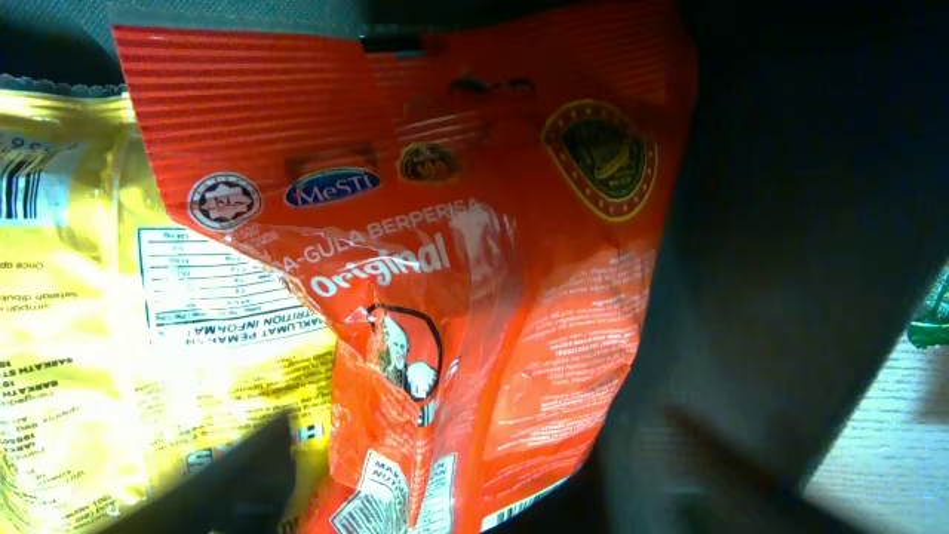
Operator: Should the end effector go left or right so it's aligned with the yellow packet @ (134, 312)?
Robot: Left.
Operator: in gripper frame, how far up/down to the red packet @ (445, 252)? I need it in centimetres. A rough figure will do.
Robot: 4cm up.
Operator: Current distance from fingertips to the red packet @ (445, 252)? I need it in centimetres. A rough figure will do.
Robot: About 4cm.
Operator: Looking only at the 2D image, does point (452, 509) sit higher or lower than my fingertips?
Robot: Lower.
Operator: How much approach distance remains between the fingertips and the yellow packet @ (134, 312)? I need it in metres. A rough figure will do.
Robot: About 0.02m.
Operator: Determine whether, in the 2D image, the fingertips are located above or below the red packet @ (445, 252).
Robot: Below.
